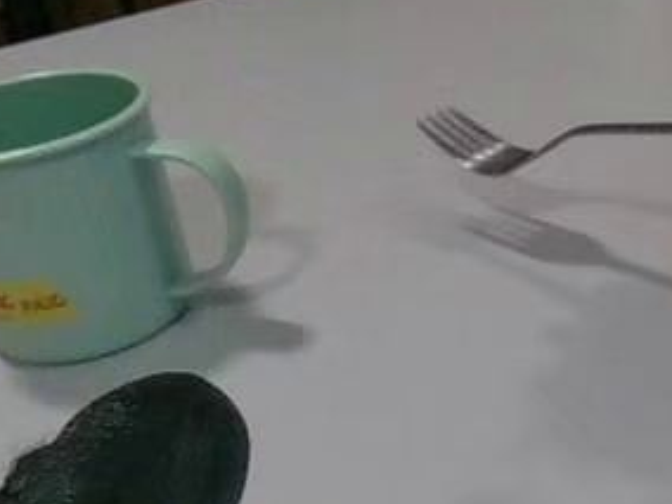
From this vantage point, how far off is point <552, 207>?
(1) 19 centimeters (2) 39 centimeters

2

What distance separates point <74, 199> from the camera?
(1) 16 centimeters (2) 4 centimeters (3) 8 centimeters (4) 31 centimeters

4

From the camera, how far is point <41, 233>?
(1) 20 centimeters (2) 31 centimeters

2

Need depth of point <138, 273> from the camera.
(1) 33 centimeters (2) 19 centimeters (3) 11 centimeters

1

